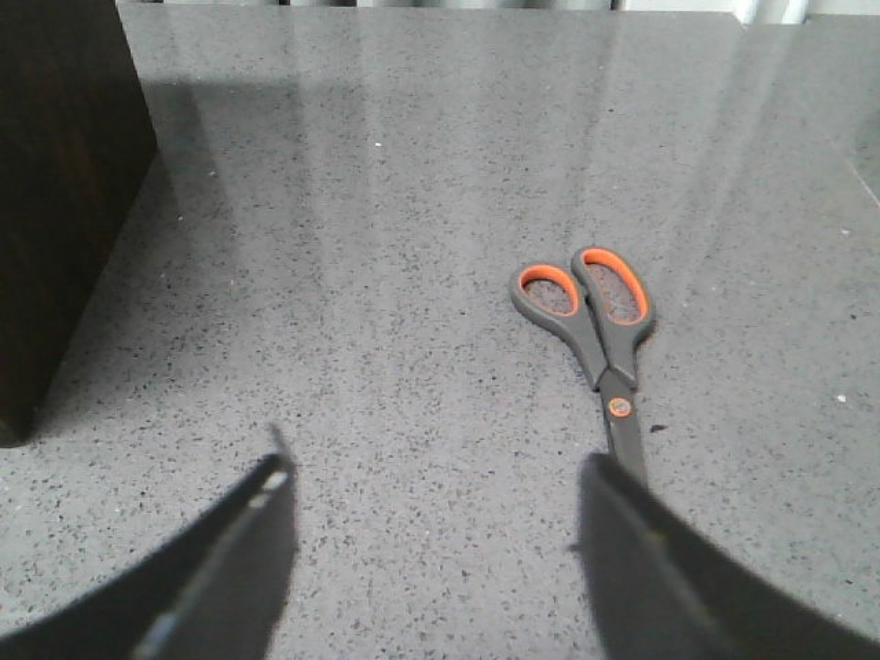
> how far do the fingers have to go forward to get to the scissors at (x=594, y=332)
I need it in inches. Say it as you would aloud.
Nine inches
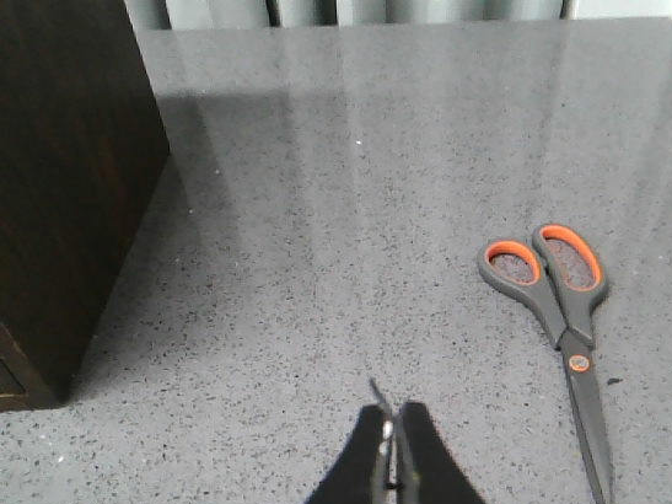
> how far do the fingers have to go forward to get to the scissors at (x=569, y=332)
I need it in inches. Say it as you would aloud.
Nine inches
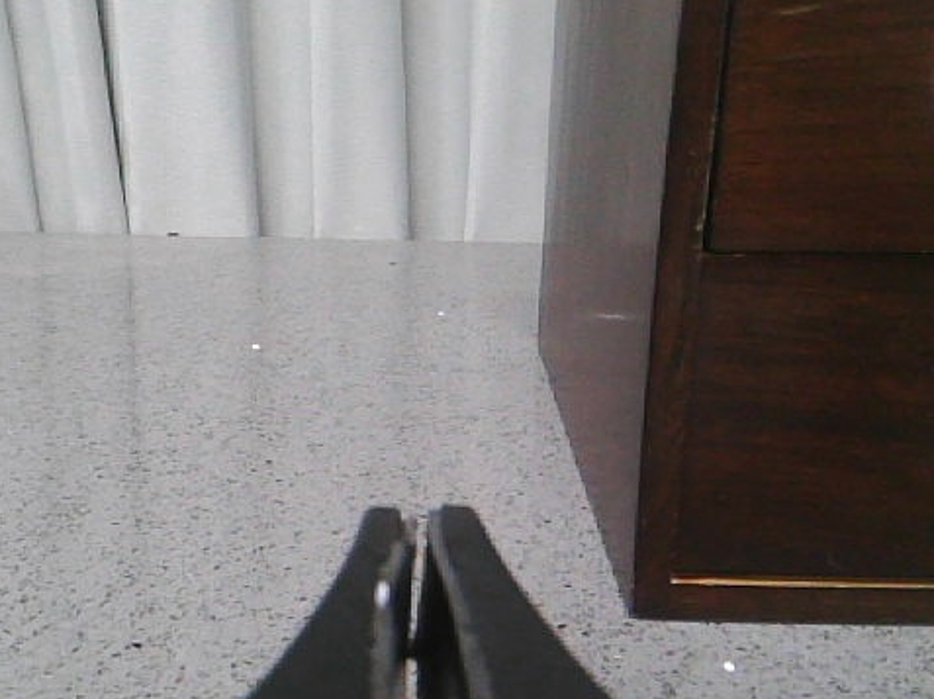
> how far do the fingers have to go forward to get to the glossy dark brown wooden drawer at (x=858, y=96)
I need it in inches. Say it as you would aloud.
Six inches
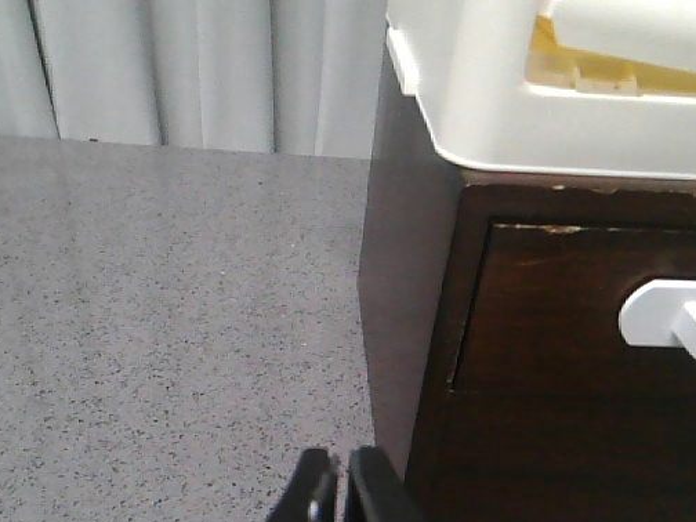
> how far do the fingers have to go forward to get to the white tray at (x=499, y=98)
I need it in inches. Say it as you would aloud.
Five inches
